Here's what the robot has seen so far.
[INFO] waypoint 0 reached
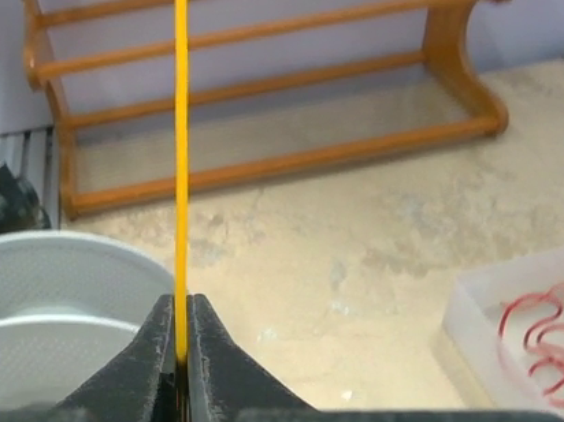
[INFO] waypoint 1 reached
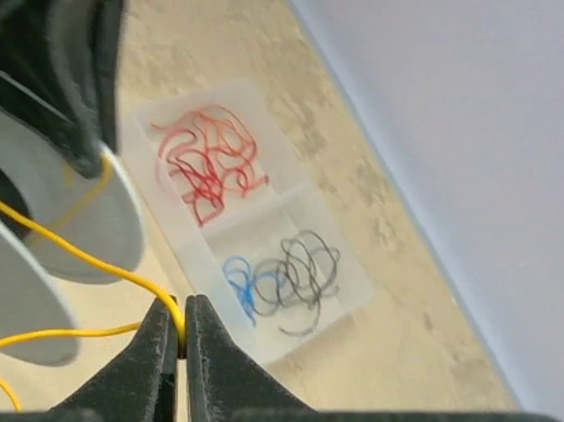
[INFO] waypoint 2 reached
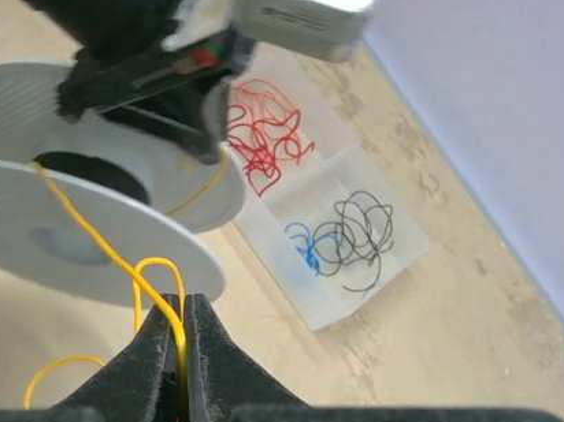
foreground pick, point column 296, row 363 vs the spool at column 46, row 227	spool at column 46, row 227
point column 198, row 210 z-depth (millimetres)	388
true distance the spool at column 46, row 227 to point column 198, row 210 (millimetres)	102
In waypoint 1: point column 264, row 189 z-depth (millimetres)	709
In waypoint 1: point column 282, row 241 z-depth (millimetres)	695
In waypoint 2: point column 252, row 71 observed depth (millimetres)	743
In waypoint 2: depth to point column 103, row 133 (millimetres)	324
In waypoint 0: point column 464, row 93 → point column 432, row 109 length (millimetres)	40
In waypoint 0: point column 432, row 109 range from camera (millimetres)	758
